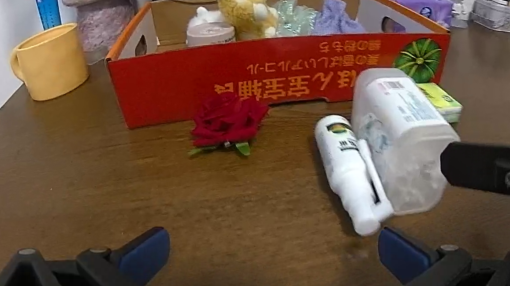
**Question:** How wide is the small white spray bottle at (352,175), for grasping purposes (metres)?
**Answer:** ~0.03 metres

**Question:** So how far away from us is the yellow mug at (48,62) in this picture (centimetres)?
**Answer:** ~33 centimetres

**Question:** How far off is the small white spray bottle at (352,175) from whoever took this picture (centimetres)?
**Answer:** ~19 centimetres

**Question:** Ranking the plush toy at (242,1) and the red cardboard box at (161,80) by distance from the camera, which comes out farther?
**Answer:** the plush toy

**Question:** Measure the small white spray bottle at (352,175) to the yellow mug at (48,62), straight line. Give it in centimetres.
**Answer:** ~37 centimetres

